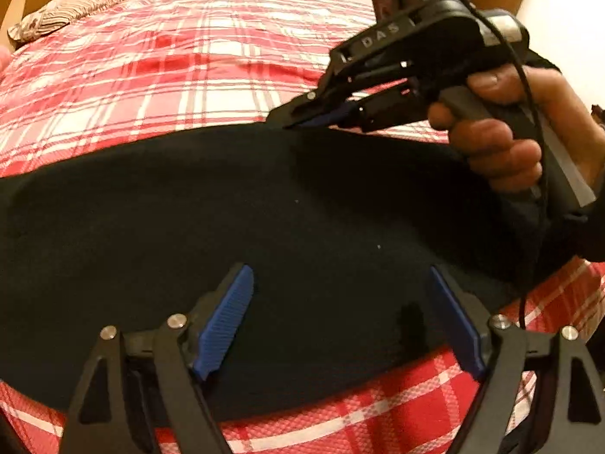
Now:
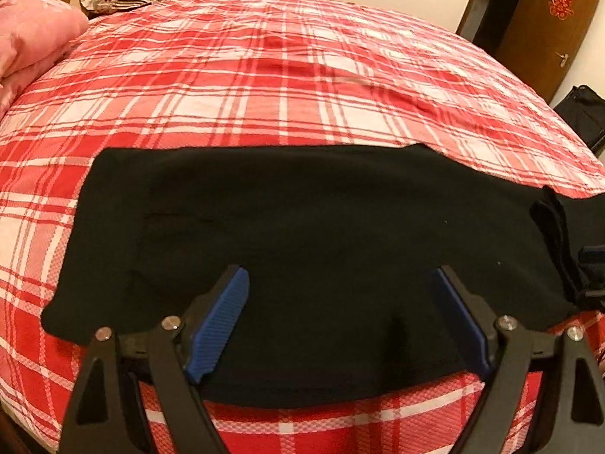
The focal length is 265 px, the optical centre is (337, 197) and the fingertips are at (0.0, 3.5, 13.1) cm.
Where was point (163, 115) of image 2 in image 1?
[44, 138]
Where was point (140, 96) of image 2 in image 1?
[33, 122]
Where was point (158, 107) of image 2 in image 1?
[42, 131]
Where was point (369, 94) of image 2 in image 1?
[245, 73]
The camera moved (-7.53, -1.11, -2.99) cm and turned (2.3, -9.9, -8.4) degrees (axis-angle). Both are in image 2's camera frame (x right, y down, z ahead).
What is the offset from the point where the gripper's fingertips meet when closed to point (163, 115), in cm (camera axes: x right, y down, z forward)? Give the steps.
In image 1: (44, 138)
Lens distortion: too large to triangulate
Estimated depth ≈ 19.9 cm
Right of the camera ≈ -16.2 cm
Down from the camera ≈ -7.6 cm
From the fingertips = (right, down, depth) − fingertips = (-16.2, -7.6, 19.9) − (0.0, 3.5, 13.1) = (-16.2, -11.1, 6.8) cm
Between the fingers? no
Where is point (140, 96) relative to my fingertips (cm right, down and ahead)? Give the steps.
In image 1: (33, 122)
Lens distortion: too large to triangulate
Estimated depth ≈ 21.1 cm
Right of the camera ≈ -21.3 cm
Down from the camera ≈ -10.9 cm
From the fingertips = (right, down, depth) − fingertips = (-21.3, -10.9, 21.1) − (0.0, 3.5, 13.1) = (-21.3, -14.4, 8.0) cm
Between the fingers? no
